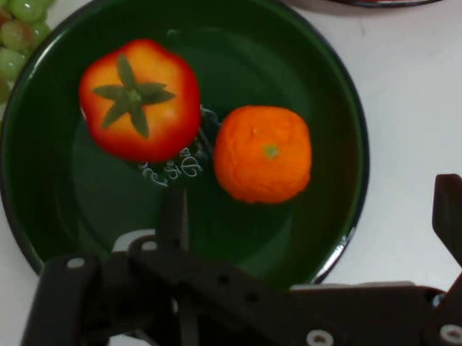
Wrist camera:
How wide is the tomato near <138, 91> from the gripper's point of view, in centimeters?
6.7 cm.
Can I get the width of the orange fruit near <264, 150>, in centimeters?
5.6 cm.
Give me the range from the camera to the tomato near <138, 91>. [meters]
0.312 m.
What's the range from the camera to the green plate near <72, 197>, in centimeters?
36.0 cm.
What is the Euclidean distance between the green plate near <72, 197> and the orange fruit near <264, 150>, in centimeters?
13.1 cm.
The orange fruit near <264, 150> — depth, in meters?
0.316 m.
